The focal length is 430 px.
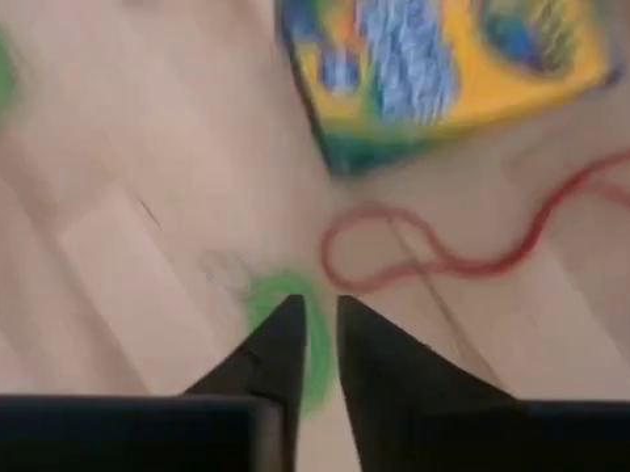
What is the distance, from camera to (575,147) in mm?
170

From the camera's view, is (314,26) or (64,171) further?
(64,171)

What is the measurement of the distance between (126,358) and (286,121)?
12.9 cm

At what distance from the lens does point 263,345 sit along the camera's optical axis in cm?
7.4

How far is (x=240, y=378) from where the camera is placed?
0.205 feet

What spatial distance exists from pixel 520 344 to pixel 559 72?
0.336 ft

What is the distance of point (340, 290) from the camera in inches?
7.08

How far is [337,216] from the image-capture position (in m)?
0.179

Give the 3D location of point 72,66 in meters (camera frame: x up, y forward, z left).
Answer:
(0.077, 0.184, 0.110)

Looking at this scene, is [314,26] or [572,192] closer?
[314,26]

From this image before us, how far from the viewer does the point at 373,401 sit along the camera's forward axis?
0.244 feet

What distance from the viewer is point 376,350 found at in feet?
0.243

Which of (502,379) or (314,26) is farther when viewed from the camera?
(502,379)

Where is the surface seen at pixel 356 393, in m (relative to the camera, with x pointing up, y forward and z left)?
(-0.031, 0.084, -0.008)

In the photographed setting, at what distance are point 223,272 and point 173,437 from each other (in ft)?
0.502

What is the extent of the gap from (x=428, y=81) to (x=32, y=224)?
0.601 ft

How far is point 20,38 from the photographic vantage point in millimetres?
185
